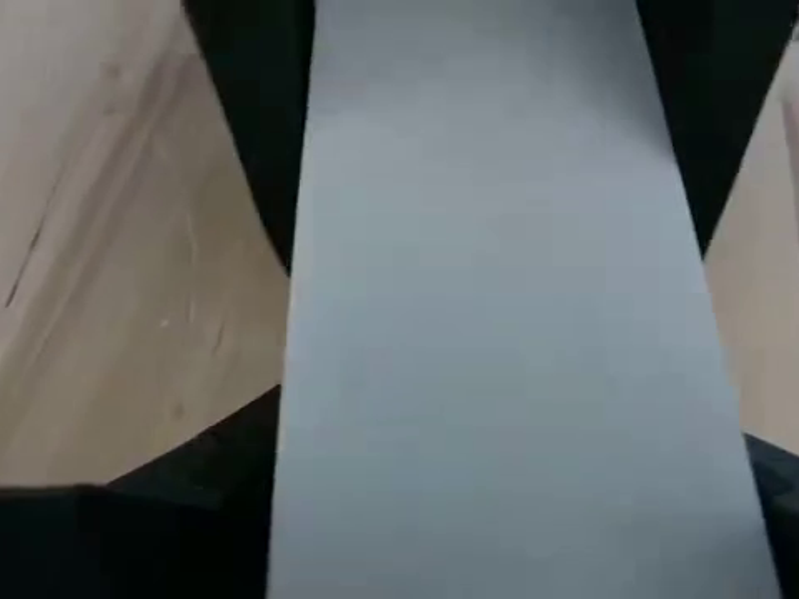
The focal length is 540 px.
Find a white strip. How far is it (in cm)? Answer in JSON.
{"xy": [513, 463], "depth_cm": 6.0}
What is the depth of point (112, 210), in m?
0.138
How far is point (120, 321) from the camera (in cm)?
13.1
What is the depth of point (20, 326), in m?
0.129
